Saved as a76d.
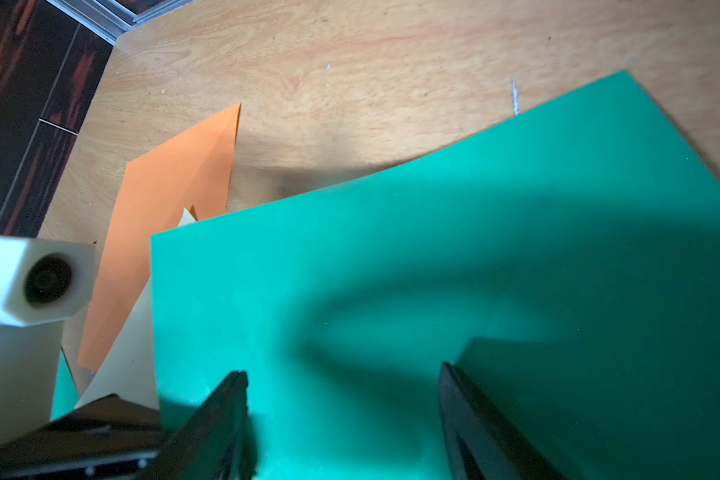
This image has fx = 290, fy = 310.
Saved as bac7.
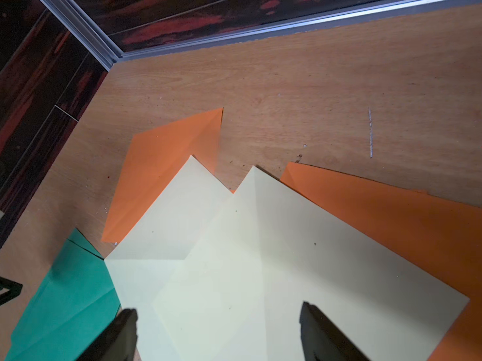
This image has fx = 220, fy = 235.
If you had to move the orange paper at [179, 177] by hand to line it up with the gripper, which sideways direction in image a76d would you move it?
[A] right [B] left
A
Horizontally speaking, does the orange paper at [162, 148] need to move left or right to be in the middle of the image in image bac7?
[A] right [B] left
A
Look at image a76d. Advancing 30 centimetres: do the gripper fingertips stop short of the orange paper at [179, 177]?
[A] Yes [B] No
B
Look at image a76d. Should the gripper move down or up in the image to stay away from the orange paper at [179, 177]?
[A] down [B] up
A
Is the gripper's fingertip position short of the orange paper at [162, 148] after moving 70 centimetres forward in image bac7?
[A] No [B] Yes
A
